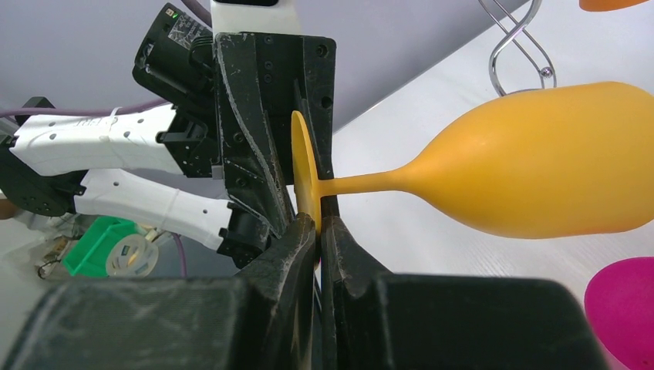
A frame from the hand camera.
[request] What's the distance from my viewpoint to the spot at column 207, row 187?
A: 80.7 centimeters B: 133.6 centimeters
[reply] A
[request] How far does the camera sit from the spot at column 511, row 162?
A: 13.8 centimeters B: 5.9 centimeters C: 9.0 centimeters D: 20.9 centimeters
[reply] A
[request] Looking at this photo, what's the depth of the spot at column 381, row 78?
A: 232.3 centimeters B: 75.7 centimeters C: 43.2 centimeters D: 132.7 centimeters
[reply] B
[request] How much distance separates the camera from the spot at column 331, row 268?
A: 18.9 centimeters B: 9.5 centimeters C: 37.6 centimeters
[reply] B
[request] 20 centimeters: is the spot at column 35, row 55 farther than that from the camera?
A: Yes B: No
[reply] A
[request] Along the viewing direction, how far away is the spot at column 612, row 306?
A: 39.6 centimeters B: 24.6 centimeters
[reply] B
[request] distance camera the spot at column 43, row 240
A: 218.2 centimeters B: 109.6 centimeters
[reply] A
